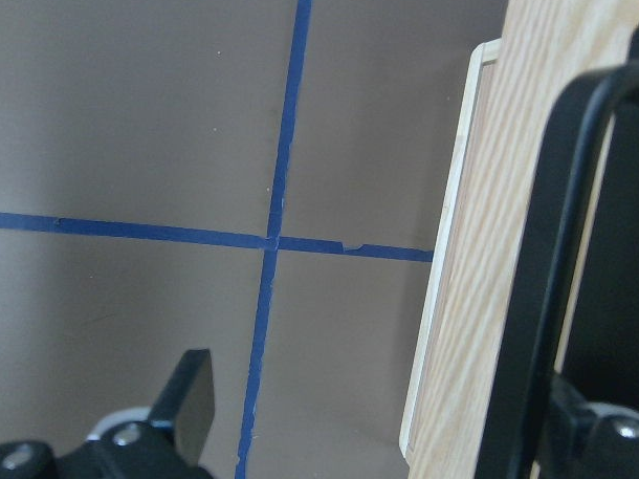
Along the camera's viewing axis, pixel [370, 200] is 15 inches out.
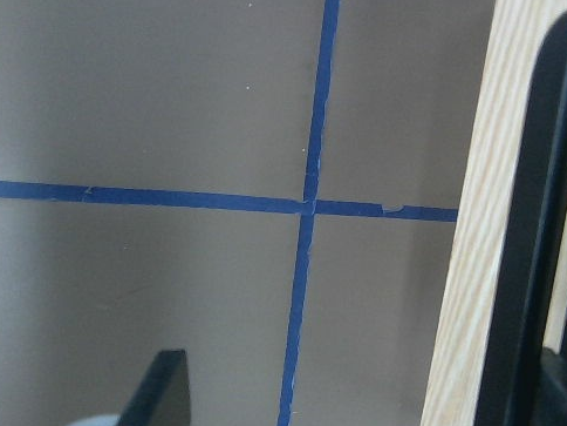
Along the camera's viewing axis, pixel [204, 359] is 15 inches out.
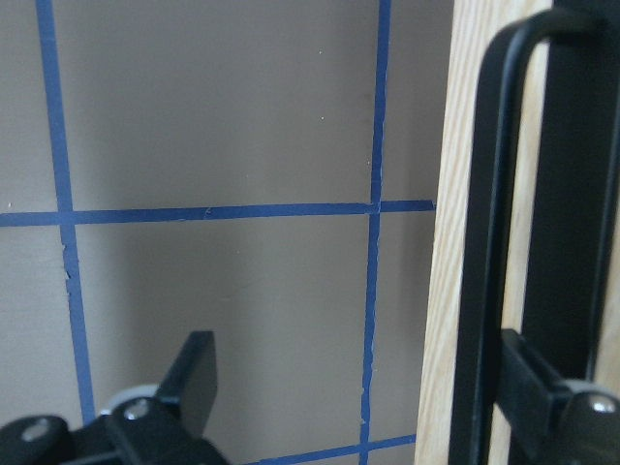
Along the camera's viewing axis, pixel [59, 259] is 13 inches out.
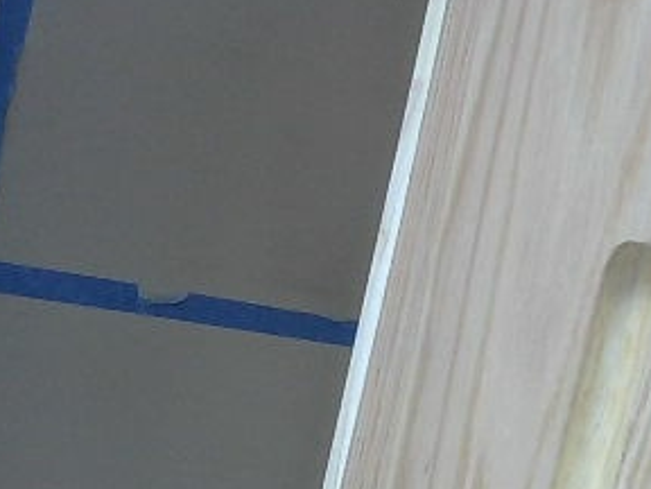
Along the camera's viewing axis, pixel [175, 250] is 14 inches out.
